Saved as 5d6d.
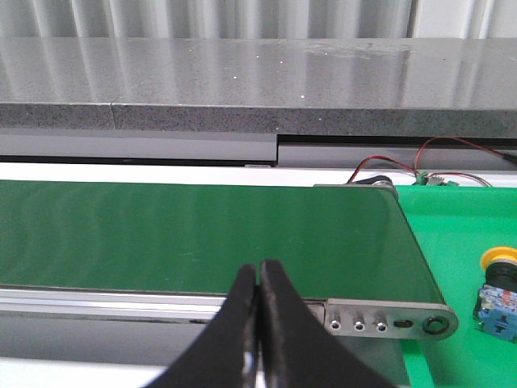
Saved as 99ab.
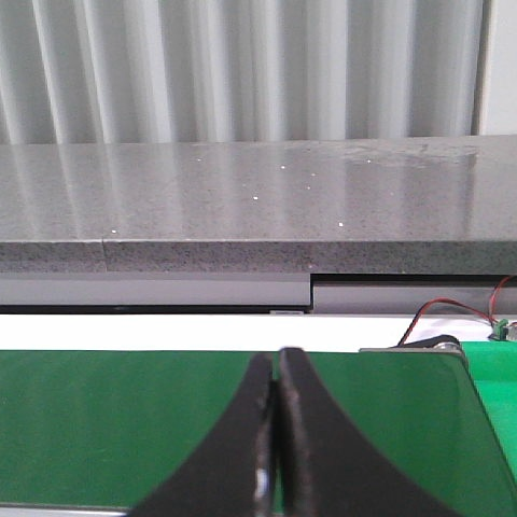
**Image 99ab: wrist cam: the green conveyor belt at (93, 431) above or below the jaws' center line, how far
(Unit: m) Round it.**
0.15 m down

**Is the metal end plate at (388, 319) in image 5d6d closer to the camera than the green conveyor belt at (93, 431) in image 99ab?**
yep

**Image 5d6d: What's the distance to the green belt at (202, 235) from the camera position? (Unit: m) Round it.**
about 0.32 m

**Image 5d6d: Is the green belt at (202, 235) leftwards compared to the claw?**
yep

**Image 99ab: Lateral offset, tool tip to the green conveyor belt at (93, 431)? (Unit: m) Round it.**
0.12 m to the left

